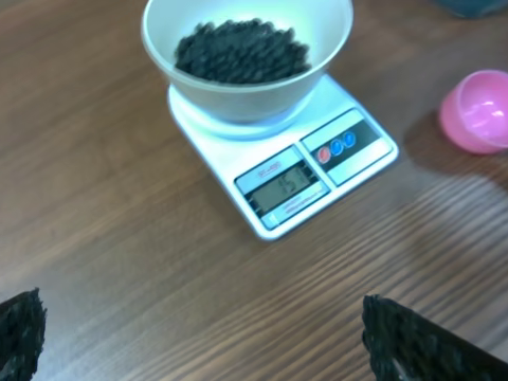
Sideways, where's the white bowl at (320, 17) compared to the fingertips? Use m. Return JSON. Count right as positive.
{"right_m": 0.098}
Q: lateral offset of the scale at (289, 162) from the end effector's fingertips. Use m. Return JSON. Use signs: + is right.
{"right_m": 0.069}
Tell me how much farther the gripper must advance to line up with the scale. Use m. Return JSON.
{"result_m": 0.217}
